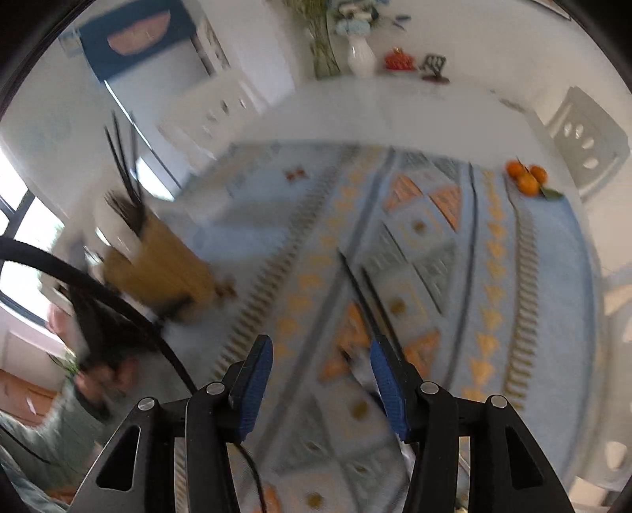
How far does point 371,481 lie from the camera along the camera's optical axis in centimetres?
14.5

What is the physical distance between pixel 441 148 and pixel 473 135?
4.12 inches

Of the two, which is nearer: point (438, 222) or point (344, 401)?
point (344, 401)

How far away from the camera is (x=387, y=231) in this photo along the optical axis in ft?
0.841

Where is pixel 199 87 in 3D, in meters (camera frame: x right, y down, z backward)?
(-0.339, -0.551, -0.476)

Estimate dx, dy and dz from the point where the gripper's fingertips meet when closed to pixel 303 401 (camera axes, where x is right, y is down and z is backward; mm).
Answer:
(-13, 72, -65)

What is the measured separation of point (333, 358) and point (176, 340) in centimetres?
19.1

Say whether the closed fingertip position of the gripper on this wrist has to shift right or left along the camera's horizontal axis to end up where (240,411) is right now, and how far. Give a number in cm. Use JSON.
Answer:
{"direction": "left", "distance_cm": 2.7}

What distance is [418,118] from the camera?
388 millimetres

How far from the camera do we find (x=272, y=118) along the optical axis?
51.9cm

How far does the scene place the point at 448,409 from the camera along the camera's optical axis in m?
0.062

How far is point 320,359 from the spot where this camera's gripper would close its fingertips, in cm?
8.8

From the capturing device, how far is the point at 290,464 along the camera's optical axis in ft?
0.547

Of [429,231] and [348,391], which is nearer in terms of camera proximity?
[348,391]

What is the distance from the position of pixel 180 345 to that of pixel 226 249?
0.136 metres

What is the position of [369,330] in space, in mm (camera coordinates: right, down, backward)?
(47, 47, -211)

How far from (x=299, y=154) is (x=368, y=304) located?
295 mm

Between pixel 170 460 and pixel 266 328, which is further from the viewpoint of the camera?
pixel 266 328

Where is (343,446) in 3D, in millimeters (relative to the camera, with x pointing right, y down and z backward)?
(22, 141, -167)

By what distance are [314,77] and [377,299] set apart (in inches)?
34.62

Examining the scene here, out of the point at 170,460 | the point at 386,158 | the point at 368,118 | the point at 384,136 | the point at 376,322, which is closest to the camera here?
the point at 170,460

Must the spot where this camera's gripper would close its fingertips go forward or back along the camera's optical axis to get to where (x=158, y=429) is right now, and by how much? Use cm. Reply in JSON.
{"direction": "back", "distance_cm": 7.4}

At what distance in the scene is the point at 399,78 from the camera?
53.6cm

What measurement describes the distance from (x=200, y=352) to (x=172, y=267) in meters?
0.097

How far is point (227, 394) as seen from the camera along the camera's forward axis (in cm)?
7.4

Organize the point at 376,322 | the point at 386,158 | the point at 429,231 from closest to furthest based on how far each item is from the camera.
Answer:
the point at 376,322 → the point at 429,231 → the point at 386,158

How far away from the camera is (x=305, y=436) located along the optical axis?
17.8cm
